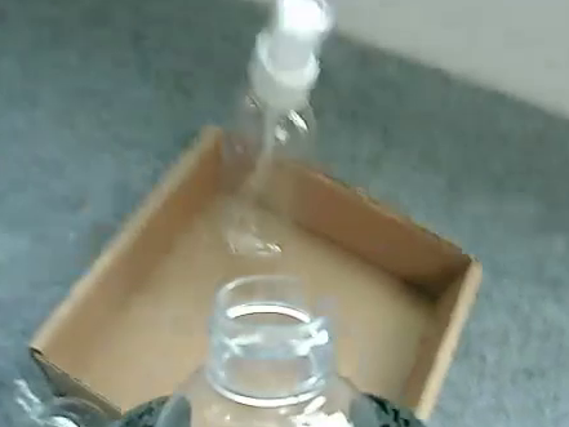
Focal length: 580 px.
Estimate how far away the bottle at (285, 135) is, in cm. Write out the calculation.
Real size ~ 3.5 cm
Edges: (235, 120), (313, 144)
Size in pixels = sqrt((313 - 235)**2 + (144 - 120)**2) = 82 px
Depth = focal length * real size / size in pixels = 580 * 3.5 / 82 = 24.8 cm
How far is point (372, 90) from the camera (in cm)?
38.8
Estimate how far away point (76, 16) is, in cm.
37.2
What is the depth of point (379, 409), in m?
0.111
